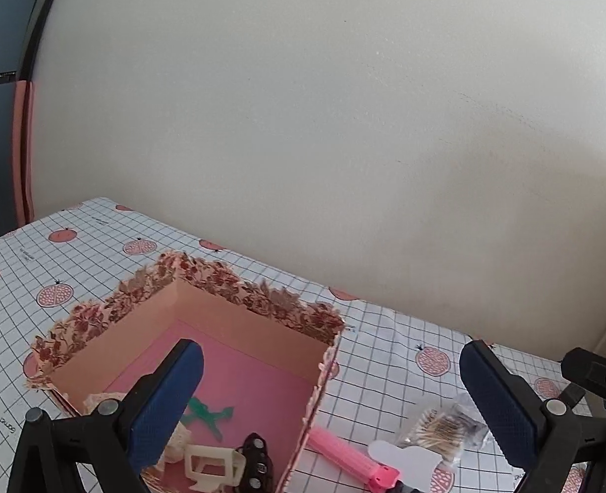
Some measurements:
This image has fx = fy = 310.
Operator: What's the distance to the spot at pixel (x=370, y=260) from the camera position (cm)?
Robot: That's 59.4 centimeters.
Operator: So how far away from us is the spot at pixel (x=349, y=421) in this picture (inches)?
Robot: That's 12.3 inches.
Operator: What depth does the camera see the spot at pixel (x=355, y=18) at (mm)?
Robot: It's roughly 442 millimeters from the lens.
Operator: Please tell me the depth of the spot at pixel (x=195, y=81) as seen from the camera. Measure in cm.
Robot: Depth: 59.0 centimeters.
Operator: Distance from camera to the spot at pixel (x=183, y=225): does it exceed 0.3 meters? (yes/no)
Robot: Yes.
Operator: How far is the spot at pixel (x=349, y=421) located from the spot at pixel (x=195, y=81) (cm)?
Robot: Roughly 71.0 centimeters in a straight line.
